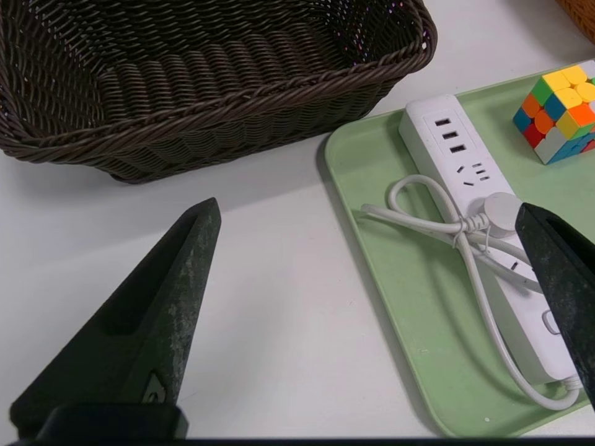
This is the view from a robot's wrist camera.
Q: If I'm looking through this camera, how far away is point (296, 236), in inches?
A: Around 12.7 inches.
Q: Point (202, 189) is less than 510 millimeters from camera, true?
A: yes
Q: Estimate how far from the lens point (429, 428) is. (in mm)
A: About 254 millimeters from the camera.
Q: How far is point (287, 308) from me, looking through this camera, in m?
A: Looks like 0.296 meters.
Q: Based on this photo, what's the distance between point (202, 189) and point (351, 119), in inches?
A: About 5.5 inches apart.
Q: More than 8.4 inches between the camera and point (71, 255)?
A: yes
